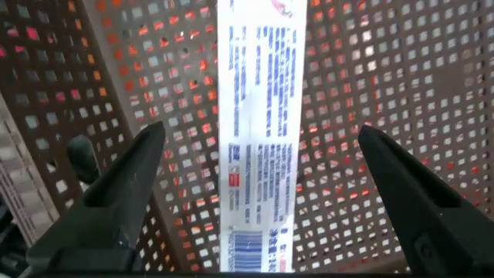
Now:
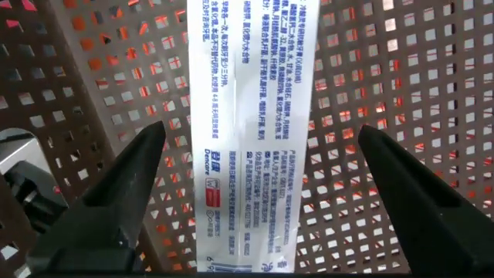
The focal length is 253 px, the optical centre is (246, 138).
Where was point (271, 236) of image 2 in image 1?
[276, 208]
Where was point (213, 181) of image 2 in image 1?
[234, 168]
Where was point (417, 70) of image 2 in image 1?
[378, 88]
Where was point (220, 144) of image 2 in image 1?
[240, 140]
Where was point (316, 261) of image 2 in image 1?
[309, 246]
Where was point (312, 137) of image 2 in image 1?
[301, 140]
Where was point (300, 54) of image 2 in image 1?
[293, 78]
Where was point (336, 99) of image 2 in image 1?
[319, 110]
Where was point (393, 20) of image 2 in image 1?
[357, 51]
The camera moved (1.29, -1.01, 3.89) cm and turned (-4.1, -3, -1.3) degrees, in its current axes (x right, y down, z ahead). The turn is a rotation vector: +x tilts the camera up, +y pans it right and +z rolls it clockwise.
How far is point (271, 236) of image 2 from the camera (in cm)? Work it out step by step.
Match in image 1: (276, 208)
Lens distortion: small
Without the rotation = (276, 208) rotated by (4.1, 3, 1.3) degrees = (288, 190)
Disparity in y = 190 − 236 = -46 px
Pixels from centre = 190 − 138 = 52 px
Depth = (focal length × move down − pixels from centre × move ahead) ÷ disparity = (253 × (-1.01) − 52 × 3.89) ÷ (-46) = (-255.53 − 202.28) ÷ (-46) = -457.81 ÷ (-46) = 10.0 cm
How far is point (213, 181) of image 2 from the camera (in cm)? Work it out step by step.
Match in image 1: (234, 168)
Lens distortion: small
Without the rotation = (234, 168) rotated by (4.1, 3, 1.3) degrees = (247, 150)
Disparity in x = 247 − 213 = 34 px
Pixels from centre = 247 − 246 = 1 px
Depth = (focal length × move right − pixels from centre × move ahead) ÷ disparity = (253 × 1.29 − 1 × 3.89) ÷ 34 = (326.37 − 3.89) ÷ 34 = 322.48 ÷ 34 = 9.5 cm
